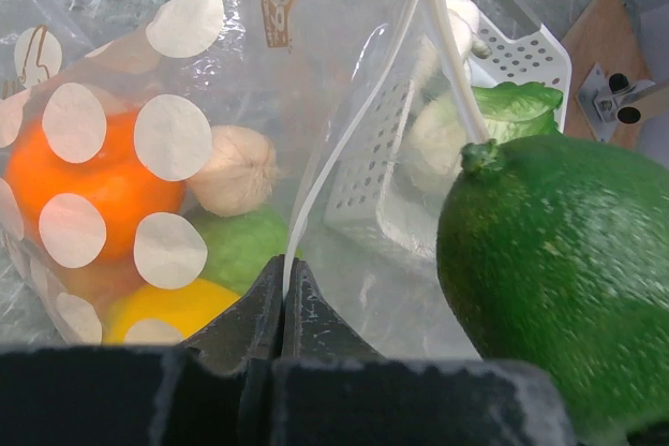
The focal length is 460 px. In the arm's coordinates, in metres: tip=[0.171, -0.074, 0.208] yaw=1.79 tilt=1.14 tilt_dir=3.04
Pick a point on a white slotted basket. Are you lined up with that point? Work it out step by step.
White slotted basket: at (373, 212)
Where the gripper would land if lowered straight down: (130, 274)
Offset right in the picture ≈ 0.141 m
Offset up in the picture ≈ 0.045 m
Picture right, in the arm's axes = (cos(yaw), sin(yaw)) = (cos(1.79), sin(1.79)) = (-0.217, 0.976)
Picture up, in the arm's axes = (-sin(yaw), cos(yaw)) = (-0.976, -0.217)
Move = offset right × picture right + offset up × picture up = 0.141 × (-0.217, 0.976) + 0.045 × (-0.976, -0.217) = (-0.075, 0.128) m
New position = tip + move = (0.171, -0.074) + (-0.075, 0.128) = (0.096, 0.054) m
Distance to move = √((-0.075)² + 0.128²) = 0.148 m
Lined up (within 0.02 m)? 0.148 ≥ 0.02, so no
